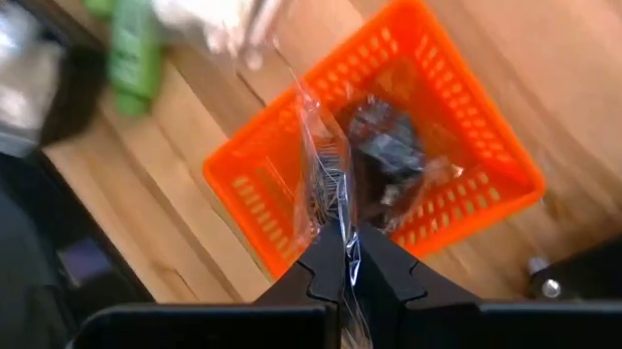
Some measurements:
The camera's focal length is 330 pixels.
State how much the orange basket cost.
The photo can't show what the basket cost, so I can't tell.
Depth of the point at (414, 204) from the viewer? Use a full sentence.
The camera is separated from the point at (414, 204) by 17.1 cm.
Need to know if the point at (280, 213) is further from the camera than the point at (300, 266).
Yep
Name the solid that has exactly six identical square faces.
A cube has exactly six identical square faces.
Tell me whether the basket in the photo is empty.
No, there are dark items in clear plastic wrapping in or just above it.
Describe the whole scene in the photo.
A black gripper at the bottom holds something in clear plastic wrapping above an orange basket with slotted sides, which also has a dark wrapped item in it. The basket rests on a light wood-look surface. A blurry green object and some pale items are near the top left, and there are dark objects along the left and right edges.
